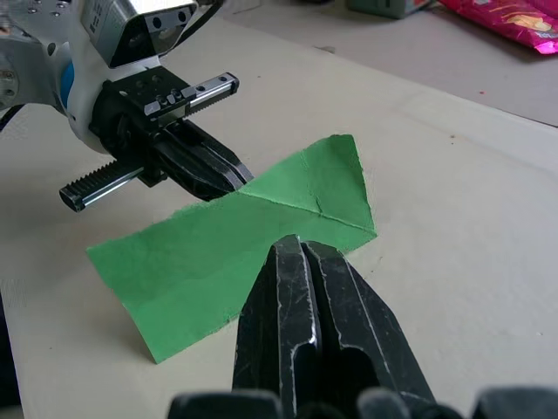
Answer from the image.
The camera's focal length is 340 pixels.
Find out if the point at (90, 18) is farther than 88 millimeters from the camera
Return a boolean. True
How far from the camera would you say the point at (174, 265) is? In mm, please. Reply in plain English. The camera is separated from the point at (174, 265) by 188 millimeters.
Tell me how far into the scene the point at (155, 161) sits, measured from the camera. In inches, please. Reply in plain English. The distance from the camera to the point at (155, 161) is 7.7 inches.
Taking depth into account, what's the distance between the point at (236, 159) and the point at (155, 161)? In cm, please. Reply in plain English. Straight-line distance, the point at (236, 159) to the point at (155, 161): 4.7 centimeters.
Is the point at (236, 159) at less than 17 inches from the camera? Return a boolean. True
